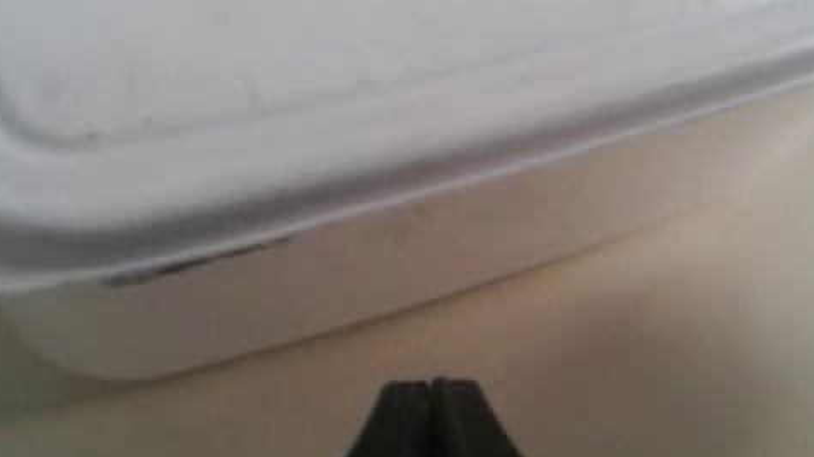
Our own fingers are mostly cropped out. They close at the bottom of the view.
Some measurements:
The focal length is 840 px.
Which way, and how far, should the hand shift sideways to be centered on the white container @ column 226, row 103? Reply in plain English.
The off-center distance of the white container @ column 226, row 103 from the gripper centerline is 2.8 cm to the left.
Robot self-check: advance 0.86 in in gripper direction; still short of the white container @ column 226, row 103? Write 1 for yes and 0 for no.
0
